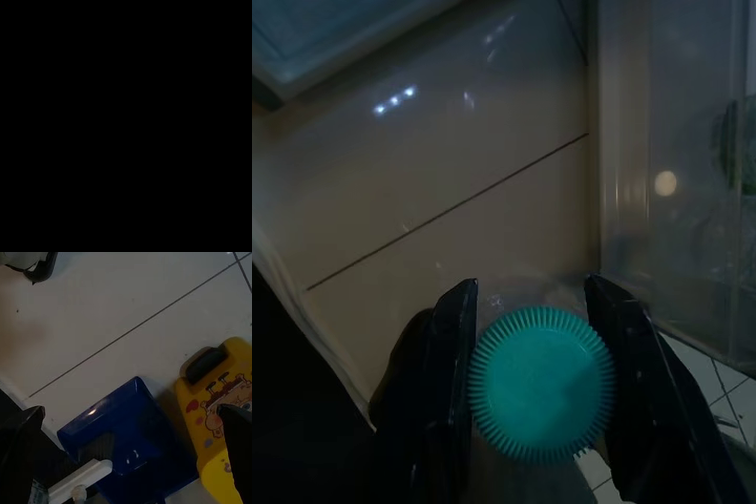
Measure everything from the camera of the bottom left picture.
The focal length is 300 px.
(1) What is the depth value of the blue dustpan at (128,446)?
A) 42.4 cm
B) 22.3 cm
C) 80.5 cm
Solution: C) 80.5 cm
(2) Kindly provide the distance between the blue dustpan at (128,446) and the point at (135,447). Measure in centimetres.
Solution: 2.0 cm.
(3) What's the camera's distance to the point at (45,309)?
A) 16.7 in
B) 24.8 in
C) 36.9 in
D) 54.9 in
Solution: B) 24.8 in
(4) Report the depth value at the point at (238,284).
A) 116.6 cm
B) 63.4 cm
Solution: B) 63.4 cm
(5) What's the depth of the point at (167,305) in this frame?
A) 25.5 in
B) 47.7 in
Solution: A) 25.5 in
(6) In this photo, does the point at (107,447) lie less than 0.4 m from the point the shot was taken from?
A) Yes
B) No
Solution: B) No
